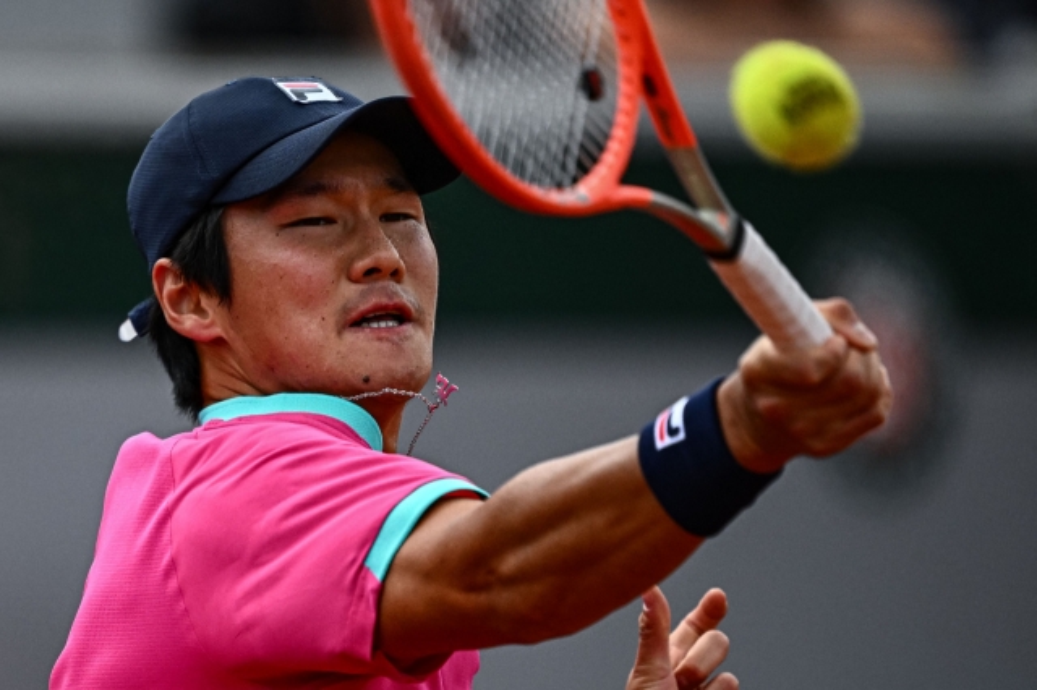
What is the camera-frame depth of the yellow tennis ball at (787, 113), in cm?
819.0
